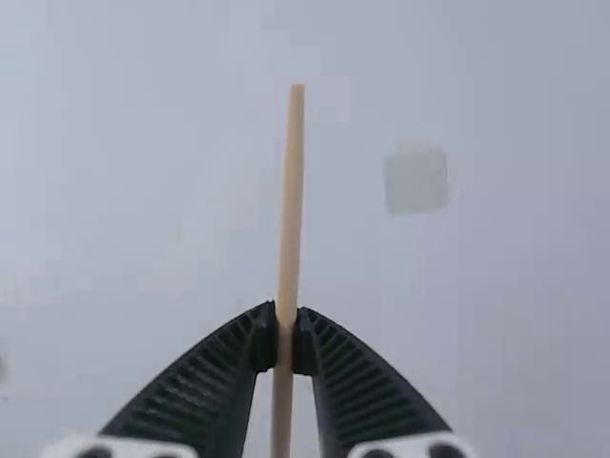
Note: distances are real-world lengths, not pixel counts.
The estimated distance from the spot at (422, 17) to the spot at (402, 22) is 17 millimetres.
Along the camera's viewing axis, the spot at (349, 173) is 367 millimetres out.
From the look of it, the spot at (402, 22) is 365 millimetres from the camera.
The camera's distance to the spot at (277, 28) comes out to 370 millimetres.
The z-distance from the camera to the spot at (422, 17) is 365 millimetres.
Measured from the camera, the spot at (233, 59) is 372 millimetres away.
